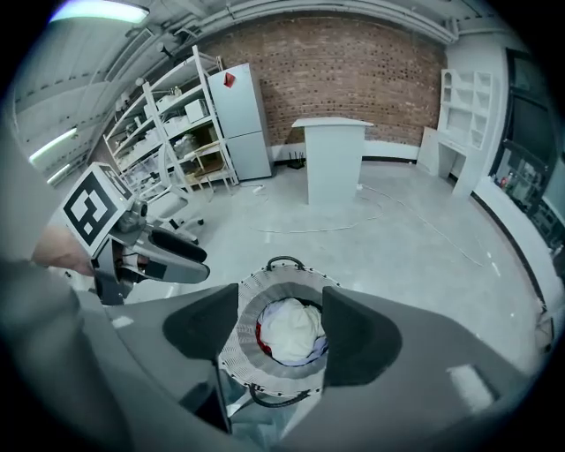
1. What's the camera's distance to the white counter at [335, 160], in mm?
Looks like 957mm.
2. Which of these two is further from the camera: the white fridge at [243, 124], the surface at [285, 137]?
The surface at [285, 137] is the more distant one.
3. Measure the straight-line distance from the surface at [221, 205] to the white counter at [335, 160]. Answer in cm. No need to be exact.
Just about 134cm.
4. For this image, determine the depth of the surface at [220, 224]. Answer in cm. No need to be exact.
Maybe 129cm.
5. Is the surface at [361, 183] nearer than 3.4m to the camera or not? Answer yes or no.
Yes
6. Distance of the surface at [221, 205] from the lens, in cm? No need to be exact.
156cm or so.
